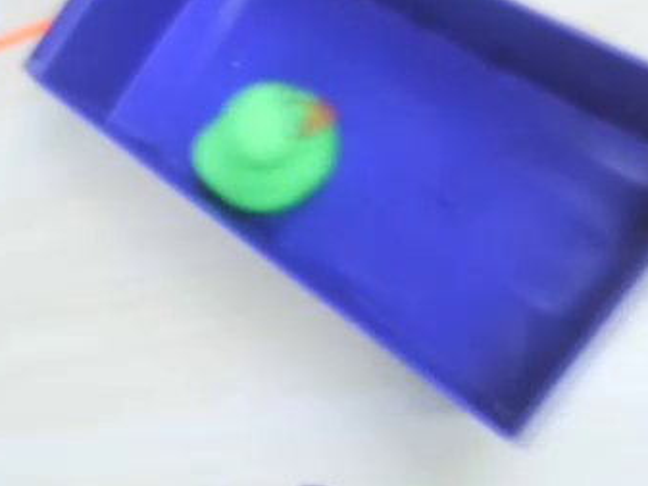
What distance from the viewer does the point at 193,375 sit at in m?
0.289

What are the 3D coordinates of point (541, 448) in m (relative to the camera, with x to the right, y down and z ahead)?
(0.075, 0.073, 0.255)

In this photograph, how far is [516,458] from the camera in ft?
0.837

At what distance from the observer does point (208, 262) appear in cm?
30.6

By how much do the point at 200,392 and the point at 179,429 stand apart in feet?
0.061

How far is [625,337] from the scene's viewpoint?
10.44 inches

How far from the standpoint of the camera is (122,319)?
1.003 ft

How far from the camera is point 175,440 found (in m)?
0.279

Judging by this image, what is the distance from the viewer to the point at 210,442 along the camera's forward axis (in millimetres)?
275

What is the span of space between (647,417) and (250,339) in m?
0.143

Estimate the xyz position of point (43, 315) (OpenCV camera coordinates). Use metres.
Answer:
(-0.140, 0.036, 0.316)

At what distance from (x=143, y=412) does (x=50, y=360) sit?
60 millimetres

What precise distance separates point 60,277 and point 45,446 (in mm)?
85

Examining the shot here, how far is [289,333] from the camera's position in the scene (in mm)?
286

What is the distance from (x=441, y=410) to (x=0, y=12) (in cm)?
31.0

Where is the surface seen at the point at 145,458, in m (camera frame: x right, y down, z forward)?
(-0.077, 0.095, 0.279)

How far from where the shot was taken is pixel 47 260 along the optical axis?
0.324 metres
